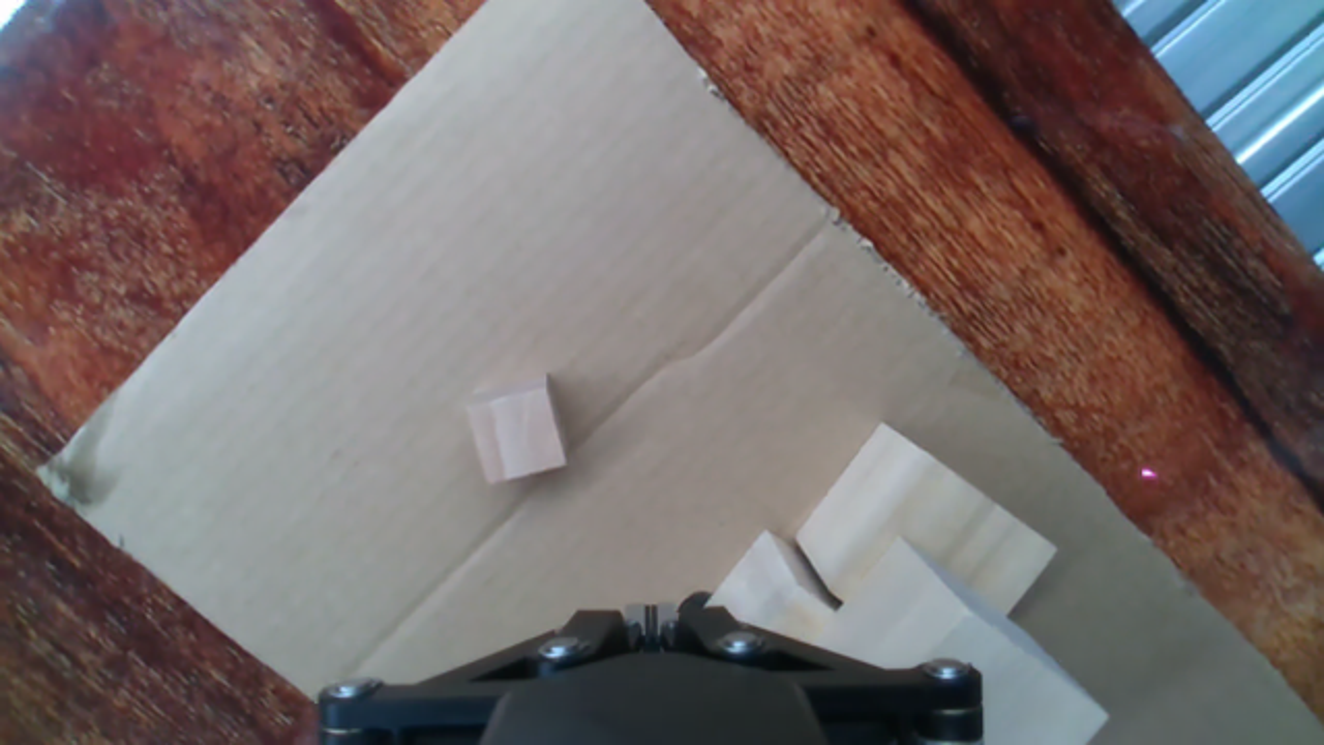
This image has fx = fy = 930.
Question: What's the grasp width for the plain pale wooden cube at 512,414? Report lengths in cm.
Answer: That'd be about 3.0 cm.

Question: If I'm looking through this camera, how far away is the plain pale wooden cube at 512,414? Report lengths in cm.
Answer: That's 33.9 cm.

Question: Estimate how far from the lens the block at 898,497 is. Report lengths in cm.
Answer: Maybe 33.4 cm.

